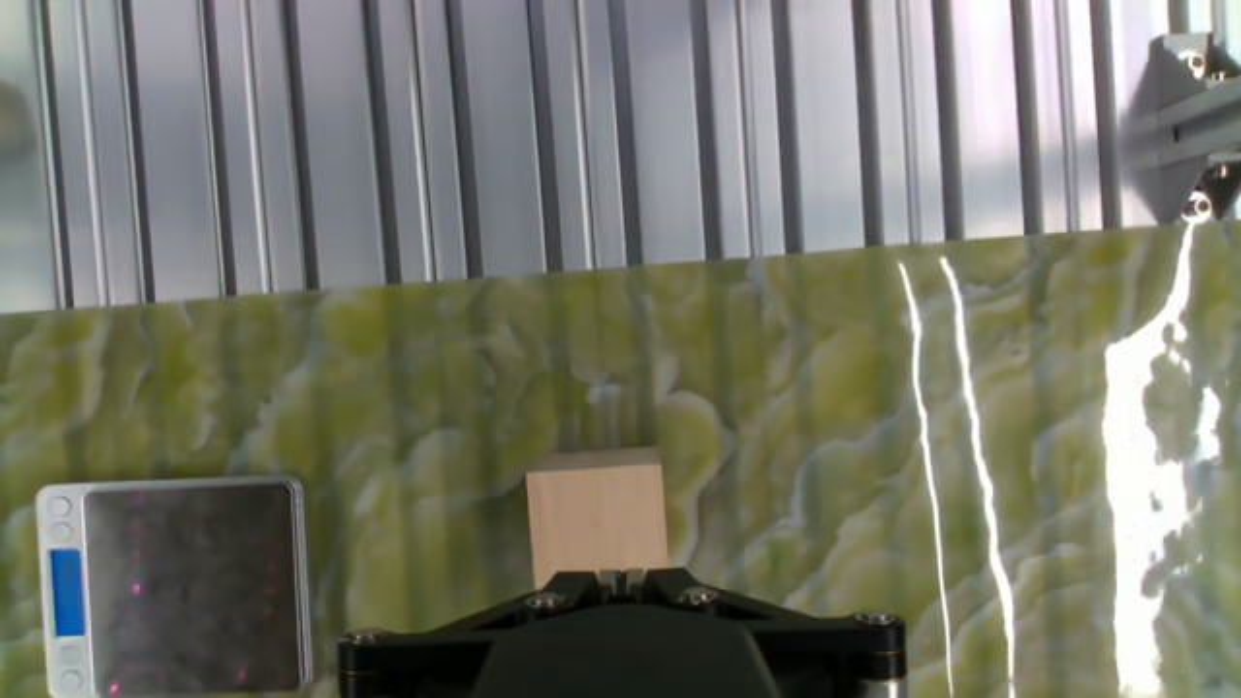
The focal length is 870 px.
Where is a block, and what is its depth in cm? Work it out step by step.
Position in the image: (596, 514)
Edge pixels: (530, 521), (663, 511)
Size in pixels = √((663 - 530)² + (521 - 511)²) = 133 px
Real size ≈ 5.8 cm
Depth = focal length · real size / size in pixels = 870 · 5.8 / 133 = 37.9 cm
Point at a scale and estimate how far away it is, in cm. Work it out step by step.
Position in the image: (179, 586)
Edge pixels: (41, 592), (306, 582)
Size in pixels = √((306 - 41)² + (592 - 582)²) = 265 px
Real size ≈ 12.7 cm
Depth = focal length · real size / size in pixels = 870 · 12.7 / 265 = 41.7 cm
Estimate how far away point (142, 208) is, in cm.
43.0
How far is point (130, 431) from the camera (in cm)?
43.1
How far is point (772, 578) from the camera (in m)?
0.44
